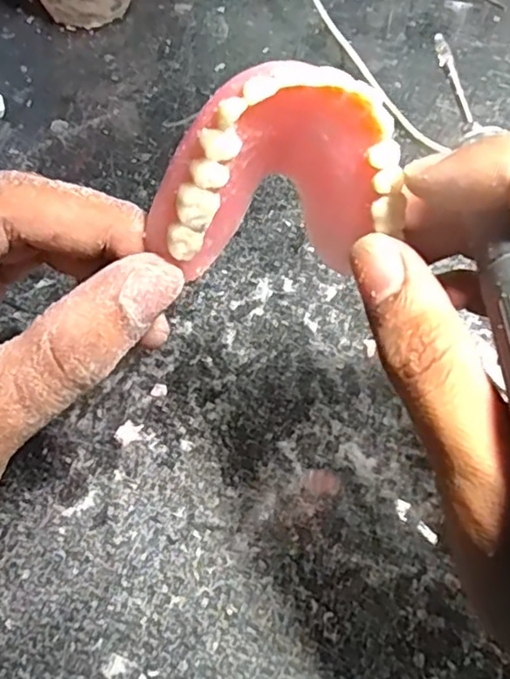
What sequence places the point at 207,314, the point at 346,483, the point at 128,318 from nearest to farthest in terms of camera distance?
the point at 128,318, the point at 346,483, the point at 207,314

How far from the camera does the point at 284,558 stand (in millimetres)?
239

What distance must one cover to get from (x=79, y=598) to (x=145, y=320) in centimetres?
12.9

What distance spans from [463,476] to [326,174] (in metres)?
0.076

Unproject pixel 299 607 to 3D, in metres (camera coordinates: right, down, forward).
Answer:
(0.016, 0.091, 0.231)

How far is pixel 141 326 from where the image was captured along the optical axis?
155 millimetres

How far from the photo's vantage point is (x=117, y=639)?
0.231 m

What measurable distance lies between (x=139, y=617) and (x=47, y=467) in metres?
0.067

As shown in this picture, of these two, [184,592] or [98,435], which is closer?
[184,592]

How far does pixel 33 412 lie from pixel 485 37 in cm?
36.9

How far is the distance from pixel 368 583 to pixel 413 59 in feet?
0.987

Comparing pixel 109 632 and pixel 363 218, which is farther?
pixel 109 632

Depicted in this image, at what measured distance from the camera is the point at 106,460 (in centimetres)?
26.1

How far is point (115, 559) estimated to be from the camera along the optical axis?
0.243 m

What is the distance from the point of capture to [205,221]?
0.147 metres

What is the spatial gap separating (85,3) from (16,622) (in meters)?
0.350

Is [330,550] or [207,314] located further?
[207,314]

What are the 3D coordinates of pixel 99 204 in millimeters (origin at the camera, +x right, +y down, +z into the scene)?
(-38, -33, 153)

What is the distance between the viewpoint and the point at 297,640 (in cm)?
22.7

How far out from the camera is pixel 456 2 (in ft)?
1.318

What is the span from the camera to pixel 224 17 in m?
0.405

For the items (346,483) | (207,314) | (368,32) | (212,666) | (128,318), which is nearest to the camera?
(128,318)

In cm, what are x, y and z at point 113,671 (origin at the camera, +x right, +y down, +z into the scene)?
(-4.6, 10.8, 22.6)
